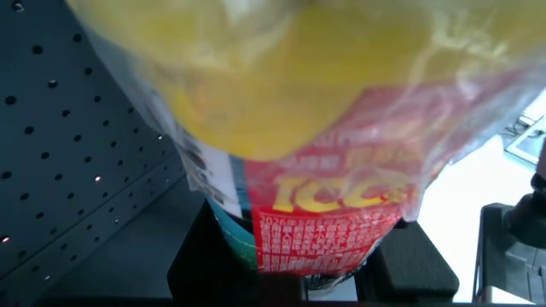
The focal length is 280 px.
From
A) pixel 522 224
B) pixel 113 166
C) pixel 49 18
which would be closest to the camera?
pixel 49 18

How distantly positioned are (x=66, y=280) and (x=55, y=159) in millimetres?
145

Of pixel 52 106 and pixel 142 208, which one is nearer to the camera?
pixel 52 106

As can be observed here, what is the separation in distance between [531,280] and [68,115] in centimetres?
70.0

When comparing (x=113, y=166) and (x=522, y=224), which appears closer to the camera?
(x=113, y=166)

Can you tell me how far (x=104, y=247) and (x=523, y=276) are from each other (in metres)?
0.653

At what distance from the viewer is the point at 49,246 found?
0.259m

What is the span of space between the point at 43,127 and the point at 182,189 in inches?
7.77

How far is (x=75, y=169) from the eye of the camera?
250mm

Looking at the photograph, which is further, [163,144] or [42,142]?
[163,144]

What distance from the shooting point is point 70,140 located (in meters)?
0.234

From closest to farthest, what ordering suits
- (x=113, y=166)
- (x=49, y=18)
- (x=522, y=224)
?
(x=49, y=18) < (x=113, y=166) < (x=522, y=224)

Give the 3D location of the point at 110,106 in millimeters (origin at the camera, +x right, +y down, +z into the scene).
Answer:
(-148, -47, 253)

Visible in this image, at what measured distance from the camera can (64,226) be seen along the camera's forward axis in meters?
0.265

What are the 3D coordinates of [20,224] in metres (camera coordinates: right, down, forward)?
(-0.207, 0.054, 0.228)

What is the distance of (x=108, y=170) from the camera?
28.3cm

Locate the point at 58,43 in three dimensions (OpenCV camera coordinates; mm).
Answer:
(-151, -81, 196)

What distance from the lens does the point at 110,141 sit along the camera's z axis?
270mm

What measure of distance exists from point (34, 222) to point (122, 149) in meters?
0.094

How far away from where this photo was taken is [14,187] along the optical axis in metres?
0.212

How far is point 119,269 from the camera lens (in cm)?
31.7

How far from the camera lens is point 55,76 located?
20.3 cm

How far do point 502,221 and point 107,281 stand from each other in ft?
2.269
